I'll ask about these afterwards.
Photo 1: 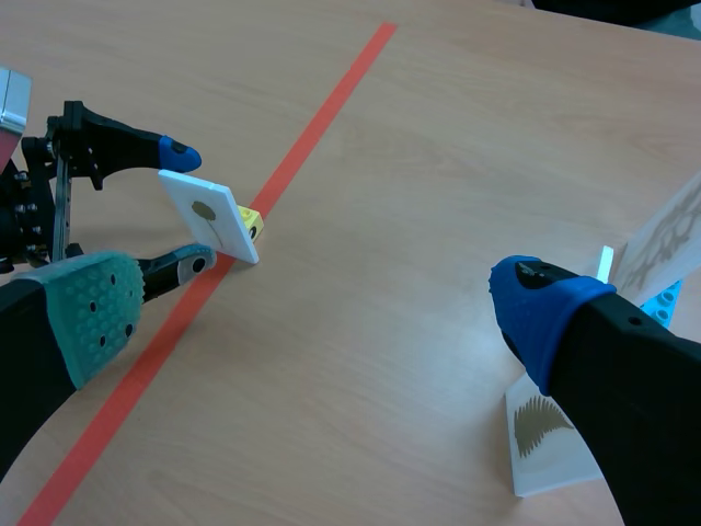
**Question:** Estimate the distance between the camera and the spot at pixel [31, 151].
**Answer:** approx. 262 millimeters

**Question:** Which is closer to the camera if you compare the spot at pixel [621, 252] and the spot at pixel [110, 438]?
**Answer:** the spot at pixel [110, 438]

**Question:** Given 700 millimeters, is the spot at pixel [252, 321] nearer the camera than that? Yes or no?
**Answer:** yes

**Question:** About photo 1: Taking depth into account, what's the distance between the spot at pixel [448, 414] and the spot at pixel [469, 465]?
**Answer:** approx. 34 millimeters

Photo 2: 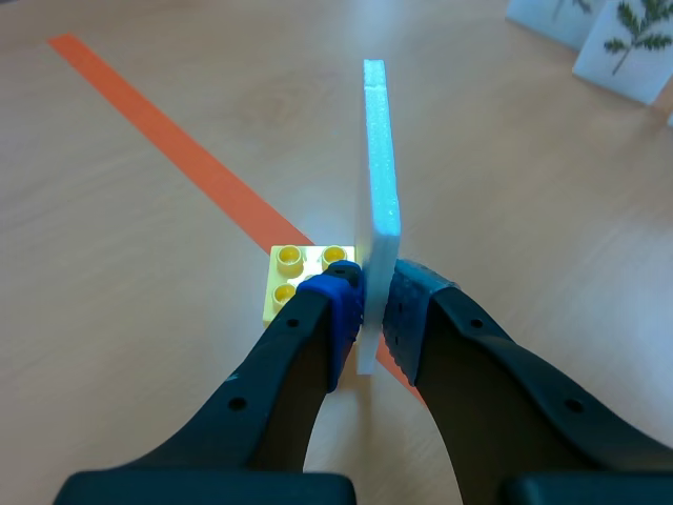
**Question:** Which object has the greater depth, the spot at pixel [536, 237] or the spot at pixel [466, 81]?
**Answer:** the spot at pixel [466, 81]

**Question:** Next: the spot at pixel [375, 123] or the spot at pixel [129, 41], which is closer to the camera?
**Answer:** the spot at pixel [375, 123]

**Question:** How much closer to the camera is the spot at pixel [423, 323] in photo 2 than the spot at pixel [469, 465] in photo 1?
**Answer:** 180 millimeters

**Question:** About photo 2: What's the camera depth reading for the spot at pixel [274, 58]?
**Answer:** approx. 302 millimeters

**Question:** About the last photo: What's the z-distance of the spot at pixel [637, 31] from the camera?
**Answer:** approx. 256 millimeters

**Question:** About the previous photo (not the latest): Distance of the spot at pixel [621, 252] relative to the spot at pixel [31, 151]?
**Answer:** approx. 437 millimeters

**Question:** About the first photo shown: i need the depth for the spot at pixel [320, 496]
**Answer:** approx. 273 millimeters

